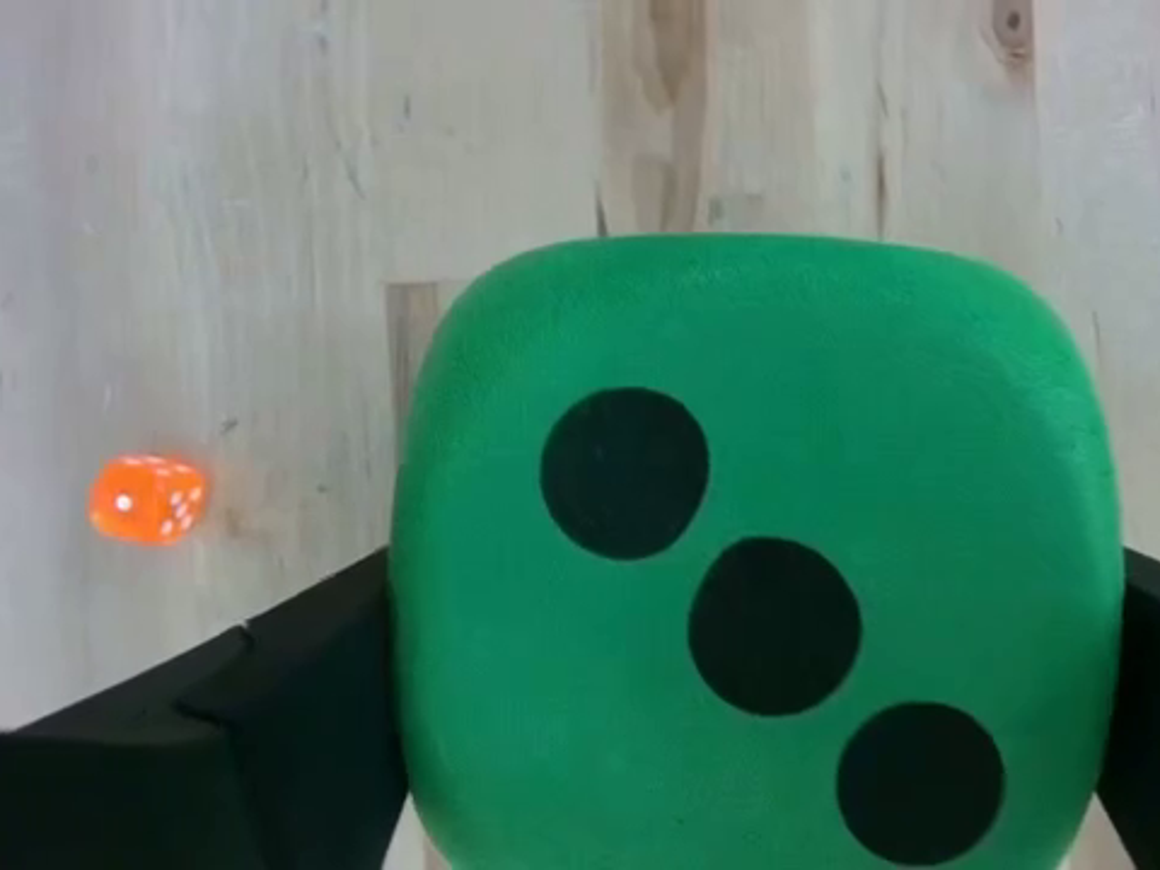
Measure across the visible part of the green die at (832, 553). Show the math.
Physical span ≈ 7.4 cm
Opposite edges: (392, 553), (1120, 553)
Apparent span = 1120 - 392 = 728 px
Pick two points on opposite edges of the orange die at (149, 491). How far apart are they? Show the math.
Physical span ≈ 1.6 cm
Opposite edges: (139, 543), (156, 458)
Apparent span = sqrt((156 - 139)^2 + (543 - 458)^2) = 87 px
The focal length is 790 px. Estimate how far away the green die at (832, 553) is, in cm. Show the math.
Depth = focal length * physical span / apparent span = 790 * 7.4 / 728 = 8.0 cm
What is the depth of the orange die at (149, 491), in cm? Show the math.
Depth = focal length * physical span / apparent span = 790 * 1.6 / 87 = 14.5 cm
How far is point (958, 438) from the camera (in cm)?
7.7
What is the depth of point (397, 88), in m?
0.156
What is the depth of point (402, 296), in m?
0.157
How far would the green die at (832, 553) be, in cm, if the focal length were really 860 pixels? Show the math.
Depth = focal length * physical span / apparent span = 860 * 7.4 / 728 = 8.7 cm
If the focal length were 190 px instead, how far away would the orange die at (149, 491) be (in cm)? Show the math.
Depth = focal length * physical span / apparent span = 190 * 1.6 / 87 = 3.5 cm
